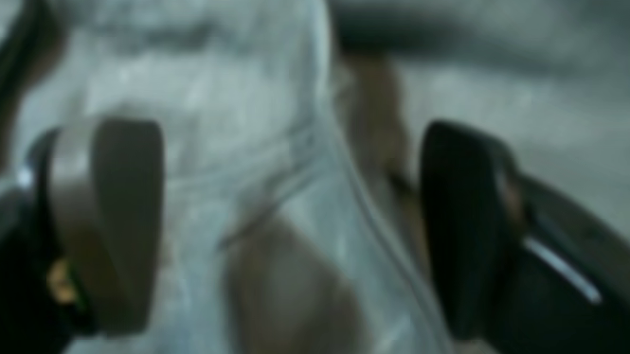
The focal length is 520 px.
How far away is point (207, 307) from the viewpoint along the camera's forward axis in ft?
0.392

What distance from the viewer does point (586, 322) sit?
0.068 meters

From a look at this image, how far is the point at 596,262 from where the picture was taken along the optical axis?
0.226 feet

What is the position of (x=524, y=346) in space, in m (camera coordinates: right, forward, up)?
(0.032, 0.080, -0.026)

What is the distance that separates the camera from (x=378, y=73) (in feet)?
0.400

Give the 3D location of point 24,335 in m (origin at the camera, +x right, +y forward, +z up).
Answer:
(-0.043, 0.074, -0.023)

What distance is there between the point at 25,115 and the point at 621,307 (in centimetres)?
14.3

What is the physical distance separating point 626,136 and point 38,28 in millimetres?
147

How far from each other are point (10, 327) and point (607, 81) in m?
0.121

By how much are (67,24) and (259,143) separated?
63mm

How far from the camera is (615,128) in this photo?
0.115 metres

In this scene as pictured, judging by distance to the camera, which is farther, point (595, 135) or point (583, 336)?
point (595, 135)

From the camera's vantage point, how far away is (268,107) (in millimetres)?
123

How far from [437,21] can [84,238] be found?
0.275ft

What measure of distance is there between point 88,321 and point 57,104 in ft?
0.239

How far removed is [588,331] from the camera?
6.8 cm

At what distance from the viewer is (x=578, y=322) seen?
0.229 feet

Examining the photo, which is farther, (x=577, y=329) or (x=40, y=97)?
(x=40, y=97)

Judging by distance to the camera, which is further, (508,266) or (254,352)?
(254,352)

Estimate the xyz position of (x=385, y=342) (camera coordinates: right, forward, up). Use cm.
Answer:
(1.5, 11.2, -3.6)

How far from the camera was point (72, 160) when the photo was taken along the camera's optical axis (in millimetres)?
76
